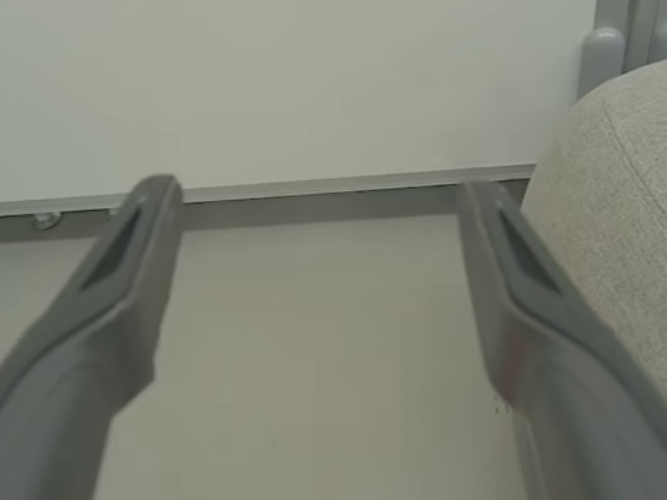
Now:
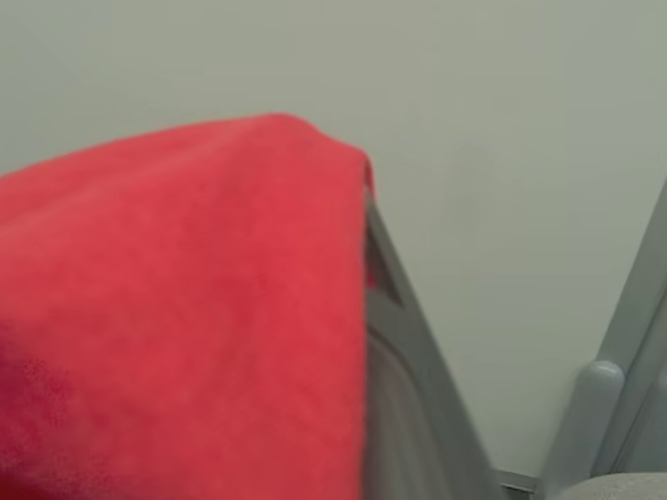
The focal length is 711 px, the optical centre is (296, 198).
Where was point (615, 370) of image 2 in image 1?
[614, 33]
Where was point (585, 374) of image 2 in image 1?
[587, 45]
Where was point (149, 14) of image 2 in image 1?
out of view
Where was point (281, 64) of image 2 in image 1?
out of view
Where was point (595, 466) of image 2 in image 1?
hidden
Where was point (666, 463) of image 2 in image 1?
out of view
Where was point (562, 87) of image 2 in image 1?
out of view
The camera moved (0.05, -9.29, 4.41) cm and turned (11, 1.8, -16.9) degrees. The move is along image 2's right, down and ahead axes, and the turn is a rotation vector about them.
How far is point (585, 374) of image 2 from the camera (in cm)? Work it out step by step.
In image 1: (587, 45)
Lens distortion: small
Corrected for the turn = (587, 45) rotated by (-11, -1.8, 16.9) degrees = (570, 268)
Parallax in y = 268 - 374 = -106 px
Pixels from centre = 268 - 198 = 70 px
Depth = (focal length * move down - pixels from centre * move ahead) / parallax = (711 * (-9.29) - 70 * 4.41) / (-106) = (-6605.19 - 308.7) / (-106) = -6913.89 / (-106) = 65.2 cm
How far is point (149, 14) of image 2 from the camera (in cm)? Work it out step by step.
In image 1: out of view, so can't triangulate
Depth ≈ 62.0 cm
